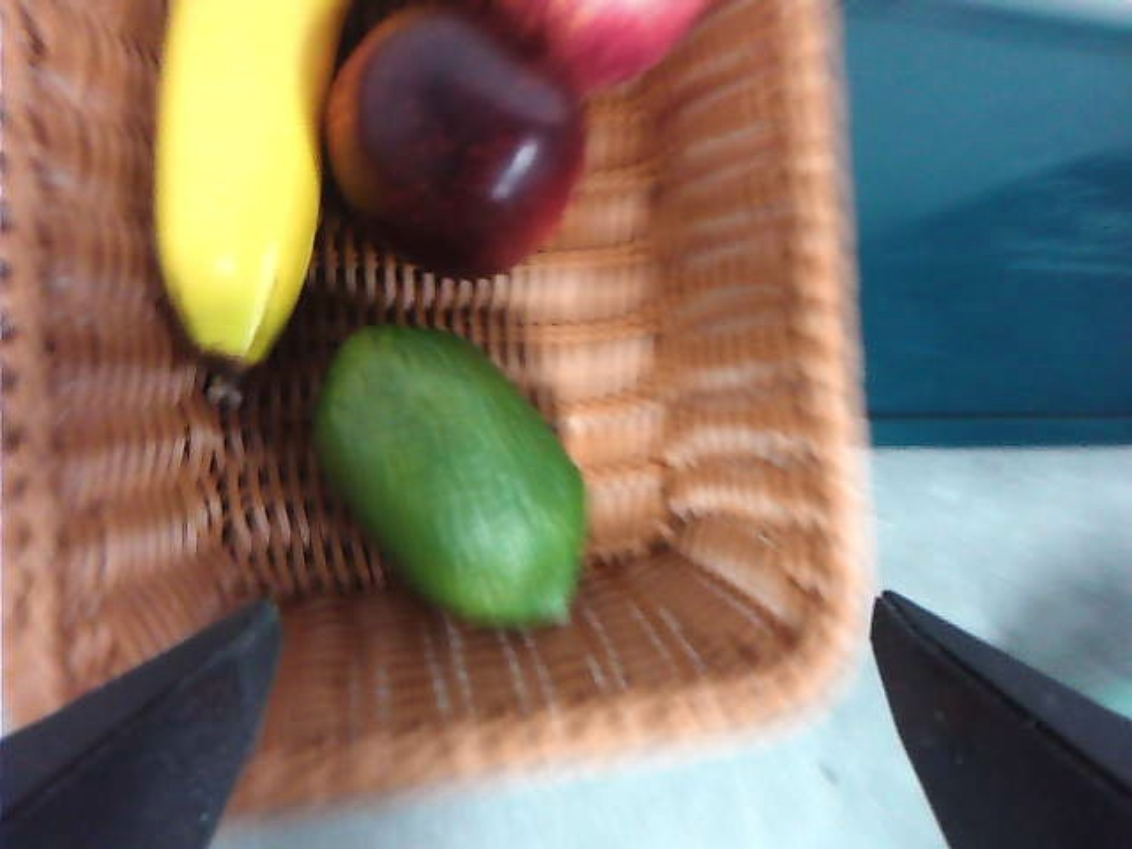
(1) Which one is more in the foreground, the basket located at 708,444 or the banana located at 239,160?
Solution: The closer one is the banana.
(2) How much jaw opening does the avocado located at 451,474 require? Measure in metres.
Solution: I'd put it at 0.053 m.
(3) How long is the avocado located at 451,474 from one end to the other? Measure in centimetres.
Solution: My estimate is 8.9 cm.
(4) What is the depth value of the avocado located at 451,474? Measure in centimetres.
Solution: Depth: 19.4 cm.
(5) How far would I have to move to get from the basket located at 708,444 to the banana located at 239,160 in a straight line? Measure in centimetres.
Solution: 14.5 cm or so.
